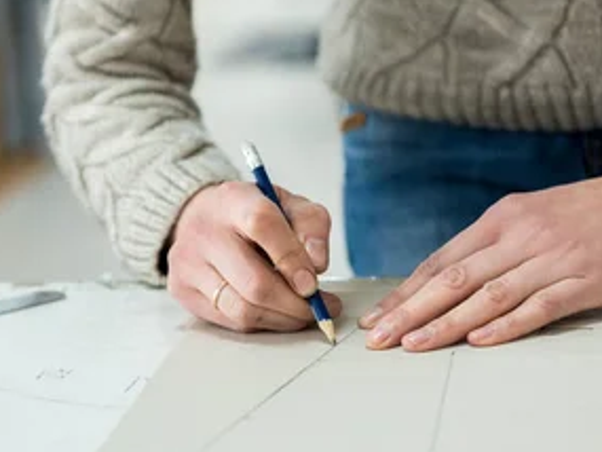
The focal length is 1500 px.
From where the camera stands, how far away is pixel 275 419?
2.52 ft

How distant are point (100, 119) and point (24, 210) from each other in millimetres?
2583

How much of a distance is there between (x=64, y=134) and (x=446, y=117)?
29cm

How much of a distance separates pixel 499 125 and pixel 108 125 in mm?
302

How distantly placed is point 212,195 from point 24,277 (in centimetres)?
202

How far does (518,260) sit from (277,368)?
0.16 m

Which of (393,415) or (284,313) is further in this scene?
(284,313)

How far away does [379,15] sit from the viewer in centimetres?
117

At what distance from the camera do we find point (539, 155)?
1158mm

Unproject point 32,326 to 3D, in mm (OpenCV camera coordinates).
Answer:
(-173, 65, 965)

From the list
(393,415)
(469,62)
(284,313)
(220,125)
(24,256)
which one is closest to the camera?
(393,415)

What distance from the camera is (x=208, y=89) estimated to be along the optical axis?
193 inches

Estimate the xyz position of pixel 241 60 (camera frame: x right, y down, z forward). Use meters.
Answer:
(-0.21, -0.59, 5.36)

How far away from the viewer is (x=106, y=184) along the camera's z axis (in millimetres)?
1035

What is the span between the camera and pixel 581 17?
110cm

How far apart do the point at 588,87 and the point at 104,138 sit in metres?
0.35

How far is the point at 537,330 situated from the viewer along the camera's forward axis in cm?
90

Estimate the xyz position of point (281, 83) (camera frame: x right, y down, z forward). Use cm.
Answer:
(-6, -47, 501)

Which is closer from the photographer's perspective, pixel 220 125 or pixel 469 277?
pixel 469 277

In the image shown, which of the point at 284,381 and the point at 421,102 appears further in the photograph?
the point at 421,102

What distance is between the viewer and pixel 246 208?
0.92 m

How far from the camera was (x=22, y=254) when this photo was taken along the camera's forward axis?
318 centimetres

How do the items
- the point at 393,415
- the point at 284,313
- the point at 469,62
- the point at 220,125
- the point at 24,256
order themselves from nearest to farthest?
1. the point at 393,415
2. the point at 284,313
3. the point at 469,62
4. the point at 24,256
5. the point at 220,125
